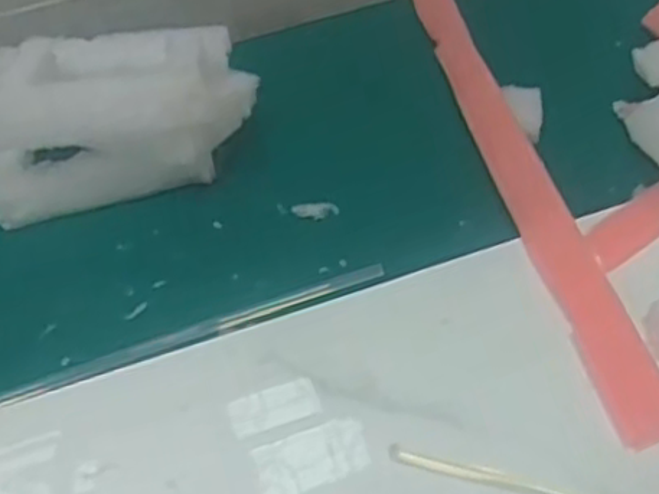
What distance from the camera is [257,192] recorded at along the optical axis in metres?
0.578

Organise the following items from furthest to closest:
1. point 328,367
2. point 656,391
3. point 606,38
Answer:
point 606,38 → point 328,367 → point 656,391

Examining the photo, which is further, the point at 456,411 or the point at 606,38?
the point at 606,38

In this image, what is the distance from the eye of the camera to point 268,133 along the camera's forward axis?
0.608m

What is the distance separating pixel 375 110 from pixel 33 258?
9.41 inches

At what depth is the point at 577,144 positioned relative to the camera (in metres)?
0.585

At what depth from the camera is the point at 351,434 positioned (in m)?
0.446

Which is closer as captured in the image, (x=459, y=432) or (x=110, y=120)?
(x=459, y=432)

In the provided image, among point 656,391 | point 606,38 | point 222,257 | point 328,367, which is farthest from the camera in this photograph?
point 606,38

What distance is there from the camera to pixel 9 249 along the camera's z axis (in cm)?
56.5

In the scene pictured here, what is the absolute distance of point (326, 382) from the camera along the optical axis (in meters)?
0.468

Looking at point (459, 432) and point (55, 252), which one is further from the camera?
point (55, 252)

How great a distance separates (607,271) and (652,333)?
0.050m

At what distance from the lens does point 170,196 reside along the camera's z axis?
0.581 metres

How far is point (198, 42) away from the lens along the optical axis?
54.7cm

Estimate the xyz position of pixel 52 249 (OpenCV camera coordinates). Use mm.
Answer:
(-170, 2, 562)

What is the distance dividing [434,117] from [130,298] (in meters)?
0.229

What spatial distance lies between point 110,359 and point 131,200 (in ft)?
0.384

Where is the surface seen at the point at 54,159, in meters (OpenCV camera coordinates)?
(-0.173, -0.056, 0.573)

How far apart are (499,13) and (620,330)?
0.332 metres

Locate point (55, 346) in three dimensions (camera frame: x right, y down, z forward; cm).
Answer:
(-15.4, 5.6, 51.6)

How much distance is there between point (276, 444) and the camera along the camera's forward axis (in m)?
0.449

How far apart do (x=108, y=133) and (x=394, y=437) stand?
241 mm
